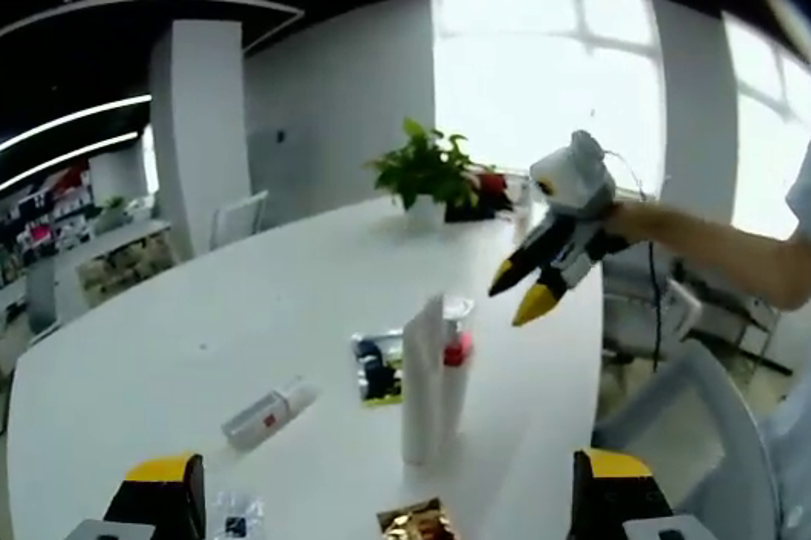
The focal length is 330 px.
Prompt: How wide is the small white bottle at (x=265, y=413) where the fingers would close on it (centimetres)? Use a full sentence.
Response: For the small white bottle at (x=265, y=413), the width is 4.3 centimetres.

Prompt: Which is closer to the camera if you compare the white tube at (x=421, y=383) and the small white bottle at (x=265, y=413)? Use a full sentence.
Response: Comparing the white tube at (x=421, y=383) and the small white bottle at (x=265, y=413), the smaller distance from the camera belongs to the white tube.

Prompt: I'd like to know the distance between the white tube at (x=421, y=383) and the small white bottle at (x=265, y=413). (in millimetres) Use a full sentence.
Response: In the real scene, the white tube at (x=421, y=383) and the small white bottle at (x=265, y=413) are separated by 214 millimetres, point to point.

